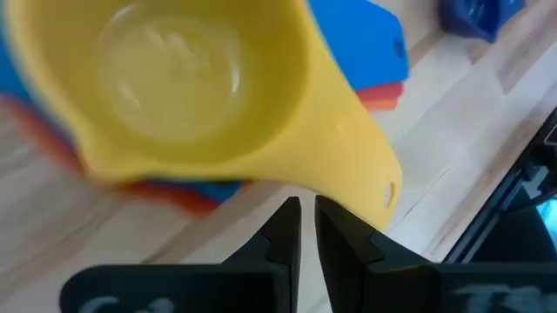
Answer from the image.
**With columns numbered from the right edge, is the column shift that would bring the blue cup at 365,39 to the centre negative or positive?**
Positive

**Rotate this image 180 degrees: would the blue cup at 365,39 then appear lower than the red cup at 383,94?**
Yes

**Moving the blue cup at 365,39 away from the photo's centre by pulling: which side is the puller on, right or left?**
Right

**From the camera's view, which side of the gripper, right or left, is the same side the red cup at 383,94 is on?**
Right

